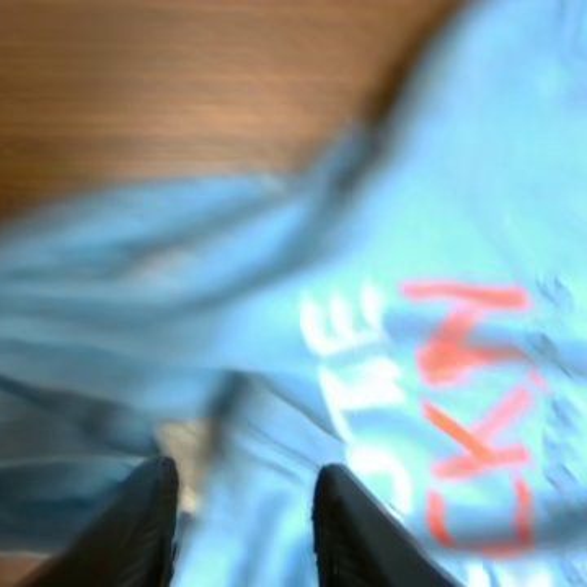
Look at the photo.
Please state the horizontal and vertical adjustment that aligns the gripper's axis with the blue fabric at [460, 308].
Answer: Right by 9.1 cm, down by 3.4 cm.
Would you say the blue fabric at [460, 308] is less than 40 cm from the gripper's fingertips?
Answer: Yes.
